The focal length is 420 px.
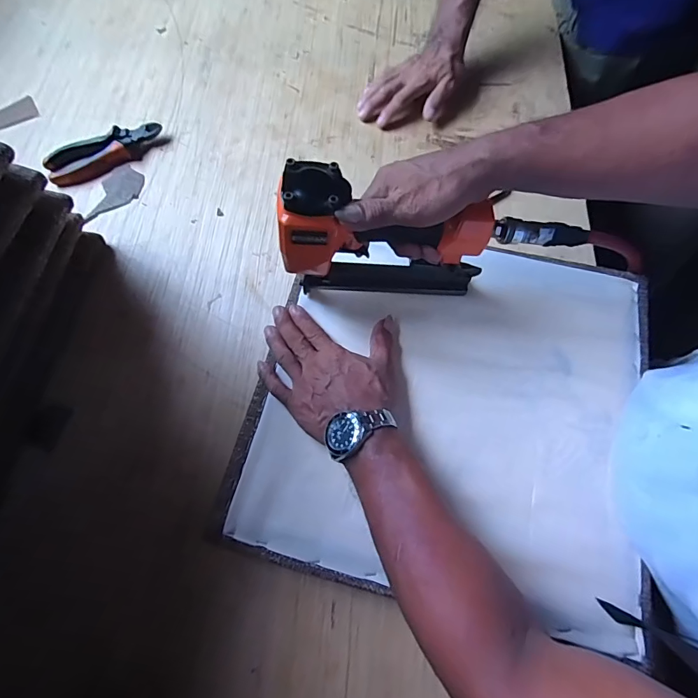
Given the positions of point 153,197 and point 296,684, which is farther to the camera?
point 153,197

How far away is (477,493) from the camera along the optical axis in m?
0.413

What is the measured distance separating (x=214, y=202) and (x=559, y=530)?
1.902ft

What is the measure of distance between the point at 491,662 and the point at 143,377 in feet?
1.449

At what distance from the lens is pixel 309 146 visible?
63.2 cm

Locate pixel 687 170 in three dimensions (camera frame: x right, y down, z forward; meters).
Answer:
(0.245, -0.129, 0.303)

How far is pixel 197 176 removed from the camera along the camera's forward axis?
61.3 centimetres

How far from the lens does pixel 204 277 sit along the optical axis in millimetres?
551

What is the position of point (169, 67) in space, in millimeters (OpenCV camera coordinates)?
(-296, -462, 689)

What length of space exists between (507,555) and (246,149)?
24.58 inches

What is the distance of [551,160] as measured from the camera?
0.321 m

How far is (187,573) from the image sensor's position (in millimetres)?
419

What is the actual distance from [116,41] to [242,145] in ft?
1.083

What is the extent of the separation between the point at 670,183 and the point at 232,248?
472 mm

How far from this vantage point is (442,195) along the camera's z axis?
34.0 cm

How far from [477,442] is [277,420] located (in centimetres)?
21.1

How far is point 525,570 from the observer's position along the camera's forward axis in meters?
0.381

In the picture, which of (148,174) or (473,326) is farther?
(148,174)

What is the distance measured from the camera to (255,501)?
1.356 ft

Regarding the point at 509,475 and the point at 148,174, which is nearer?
the point at 509,475

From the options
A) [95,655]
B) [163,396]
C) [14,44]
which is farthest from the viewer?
[14,44]

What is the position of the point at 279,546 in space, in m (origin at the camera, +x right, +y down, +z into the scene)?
(-0.066, 0.188, 0.400)

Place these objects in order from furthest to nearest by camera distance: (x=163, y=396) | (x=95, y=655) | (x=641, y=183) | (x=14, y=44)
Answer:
(x=14, y=44), (x=163, y=396), (x=95, y=655), (x=641, y=183)
